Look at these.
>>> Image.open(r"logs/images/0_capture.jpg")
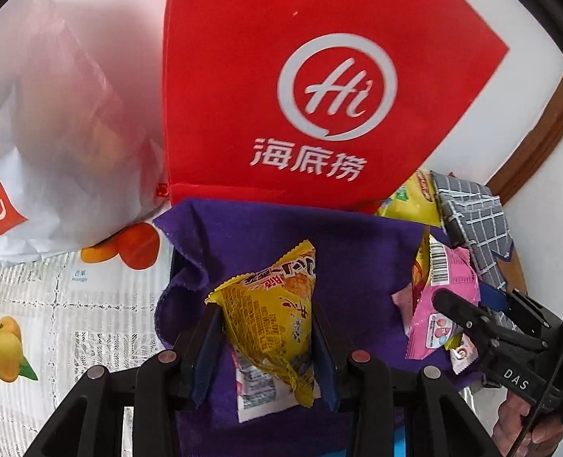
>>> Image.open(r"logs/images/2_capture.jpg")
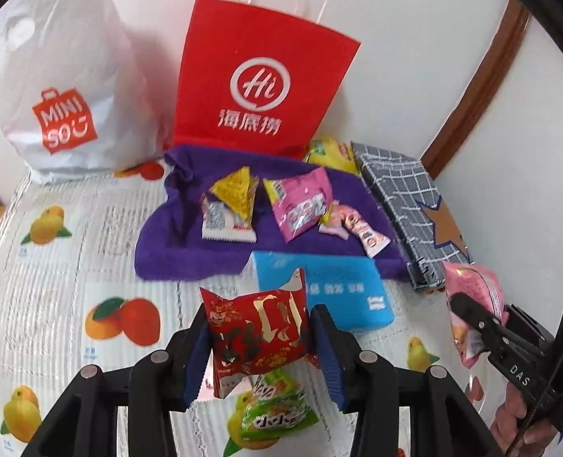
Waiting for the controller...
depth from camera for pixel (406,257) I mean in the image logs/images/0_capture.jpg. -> About 27.7 cm.
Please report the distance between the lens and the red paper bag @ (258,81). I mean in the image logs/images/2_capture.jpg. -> About 30.1 cm from the camera.
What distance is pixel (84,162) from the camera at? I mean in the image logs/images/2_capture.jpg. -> Depth: 26.0 cm.
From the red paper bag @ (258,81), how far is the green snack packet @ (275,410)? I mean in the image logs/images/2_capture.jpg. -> It's about 38.3 cm.
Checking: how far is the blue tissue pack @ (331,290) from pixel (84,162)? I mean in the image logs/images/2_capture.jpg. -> roughly 36.6 cm
